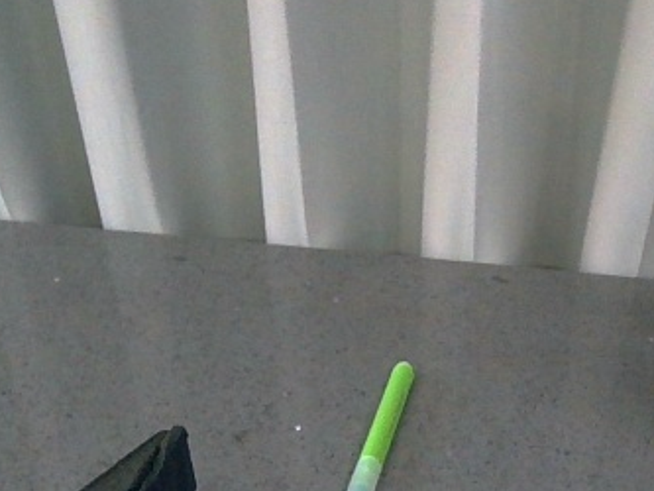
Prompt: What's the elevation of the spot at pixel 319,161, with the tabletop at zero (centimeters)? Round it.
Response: 9cm

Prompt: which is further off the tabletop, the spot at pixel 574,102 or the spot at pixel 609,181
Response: the spot at pixel 574,102

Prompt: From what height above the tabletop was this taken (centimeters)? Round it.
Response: 34cm

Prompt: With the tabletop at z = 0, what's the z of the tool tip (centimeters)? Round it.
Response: 27cm

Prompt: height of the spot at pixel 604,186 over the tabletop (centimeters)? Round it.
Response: 8cm

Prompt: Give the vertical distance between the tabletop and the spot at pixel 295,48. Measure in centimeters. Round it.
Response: 19cm

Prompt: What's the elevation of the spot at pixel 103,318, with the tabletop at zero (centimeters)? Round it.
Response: 0cm

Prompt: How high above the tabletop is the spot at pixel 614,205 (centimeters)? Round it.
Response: 7cm

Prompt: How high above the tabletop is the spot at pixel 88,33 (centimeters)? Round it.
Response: 19cm

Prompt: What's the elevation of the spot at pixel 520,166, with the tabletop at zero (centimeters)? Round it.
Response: 10cm

